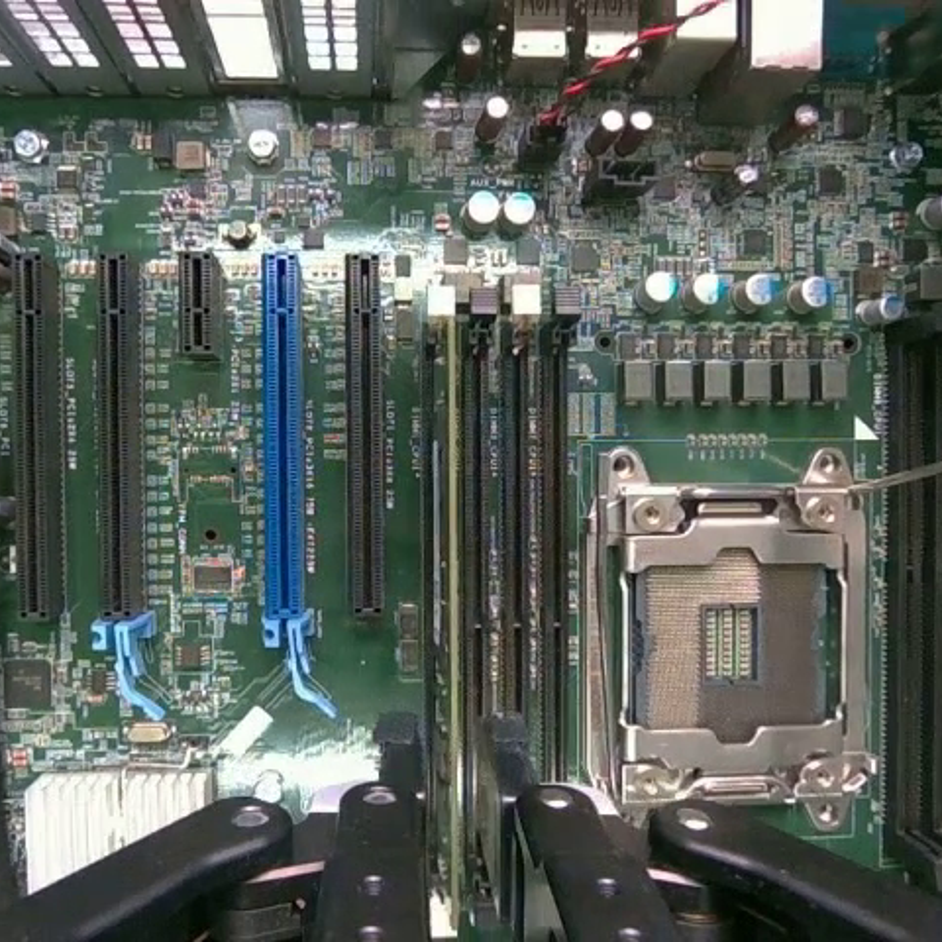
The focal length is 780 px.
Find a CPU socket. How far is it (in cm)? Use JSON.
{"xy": [727, 589], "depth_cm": 20.2}
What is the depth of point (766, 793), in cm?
20.1
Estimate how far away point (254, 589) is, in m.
0.20
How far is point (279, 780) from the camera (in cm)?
20.0
